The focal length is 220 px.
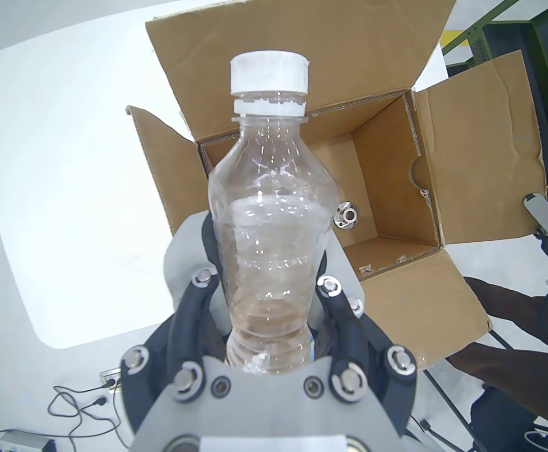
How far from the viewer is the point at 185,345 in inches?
2.56

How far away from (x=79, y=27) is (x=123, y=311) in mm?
549

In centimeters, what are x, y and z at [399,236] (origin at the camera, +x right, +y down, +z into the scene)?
(23.6, 2.1, 41.0)

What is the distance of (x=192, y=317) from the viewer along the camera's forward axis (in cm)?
7.3

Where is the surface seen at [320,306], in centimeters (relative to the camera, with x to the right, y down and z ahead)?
(1.9, 3.3, 8.9)

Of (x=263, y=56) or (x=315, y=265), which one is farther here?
(x=315, y=265)

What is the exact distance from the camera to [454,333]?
0.265m

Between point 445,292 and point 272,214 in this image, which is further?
point 445,292

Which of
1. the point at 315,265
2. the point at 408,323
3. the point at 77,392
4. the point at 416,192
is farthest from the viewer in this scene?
the point at 77,392

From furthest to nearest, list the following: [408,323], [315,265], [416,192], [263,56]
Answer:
[416,192], [408,323], [315,265], [263,56]

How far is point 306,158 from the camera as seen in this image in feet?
0.316

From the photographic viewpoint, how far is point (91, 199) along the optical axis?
388 millimetres

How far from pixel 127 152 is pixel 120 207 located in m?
0.103

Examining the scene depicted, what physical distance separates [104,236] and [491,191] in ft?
2.080

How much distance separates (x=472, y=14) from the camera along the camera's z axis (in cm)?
124.5

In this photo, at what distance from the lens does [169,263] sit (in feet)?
0.318

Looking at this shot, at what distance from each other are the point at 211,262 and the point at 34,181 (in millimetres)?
507

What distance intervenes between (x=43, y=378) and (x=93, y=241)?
112.8 cm

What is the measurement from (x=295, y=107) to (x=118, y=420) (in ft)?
4.980

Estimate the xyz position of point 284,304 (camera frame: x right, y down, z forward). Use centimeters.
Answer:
(0.5, 3.9, 10.8)

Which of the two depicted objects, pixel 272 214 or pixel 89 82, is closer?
pixel 272 214

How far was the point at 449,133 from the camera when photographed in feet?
1.005

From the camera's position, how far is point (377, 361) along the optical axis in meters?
0.071
